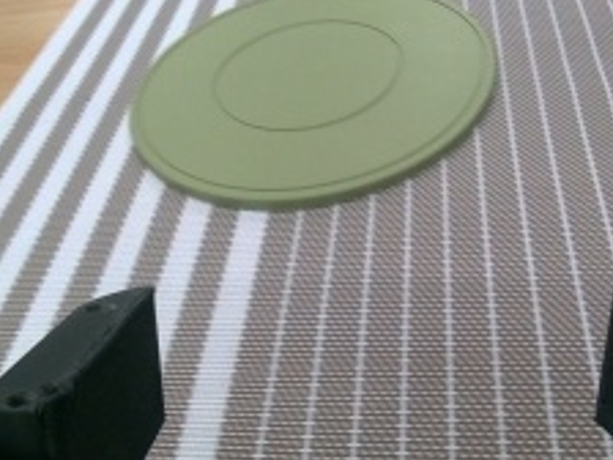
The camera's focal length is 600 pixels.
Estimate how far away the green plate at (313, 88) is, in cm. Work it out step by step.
True size ≈ 15.4 cm
Edges: (138, 97), (488, 97)
Size in pixels = 488 - 138 = 350 px
Depth = focal length * true size / size in pixels = 600 * 15.4 / 350 = 26.4 cm
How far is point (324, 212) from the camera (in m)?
0.214
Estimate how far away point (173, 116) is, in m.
0.256
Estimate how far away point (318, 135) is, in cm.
23.4
